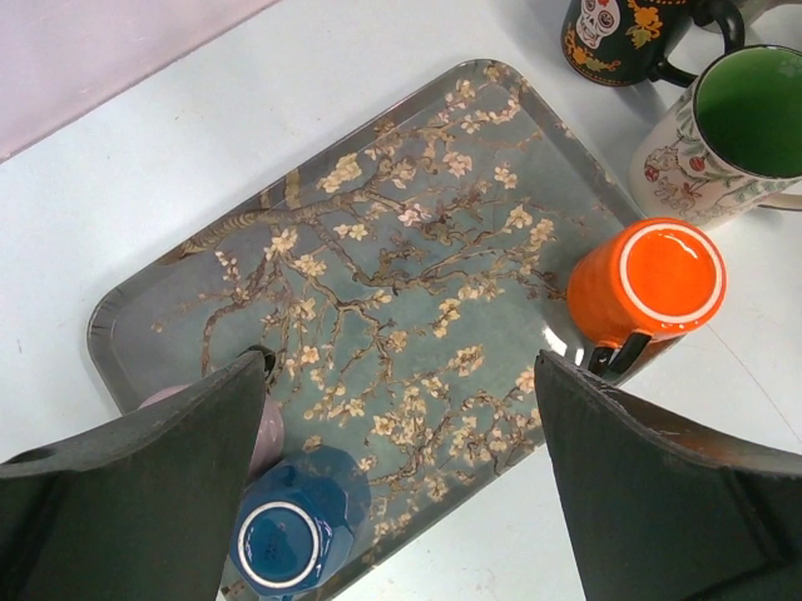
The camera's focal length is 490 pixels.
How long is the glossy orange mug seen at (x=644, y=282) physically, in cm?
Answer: 11.3 cm
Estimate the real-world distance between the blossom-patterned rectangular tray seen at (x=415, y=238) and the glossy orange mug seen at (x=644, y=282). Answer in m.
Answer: 0.186 m
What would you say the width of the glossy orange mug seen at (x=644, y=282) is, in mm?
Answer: 79 mm
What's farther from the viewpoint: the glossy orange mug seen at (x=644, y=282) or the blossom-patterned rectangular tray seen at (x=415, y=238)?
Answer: the blossom-patterned rectangular tray
